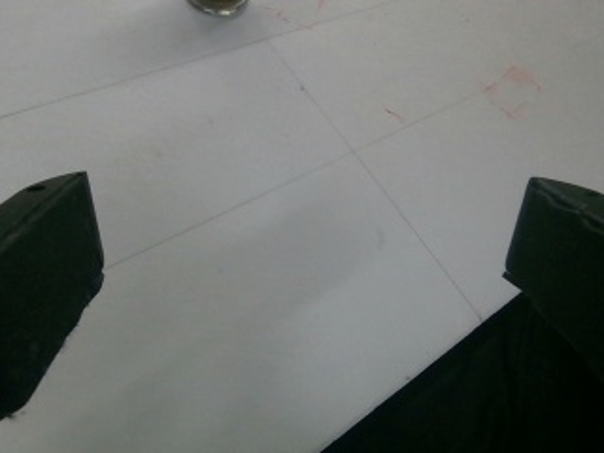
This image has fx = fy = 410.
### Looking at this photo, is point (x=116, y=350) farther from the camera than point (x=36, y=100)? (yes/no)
No.

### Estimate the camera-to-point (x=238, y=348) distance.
16.4 centimeters.

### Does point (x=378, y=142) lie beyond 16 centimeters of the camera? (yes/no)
Yes.

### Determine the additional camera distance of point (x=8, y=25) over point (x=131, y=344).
5.1 centimeters.

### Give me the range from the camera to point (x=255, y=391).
15.9 centimeters.

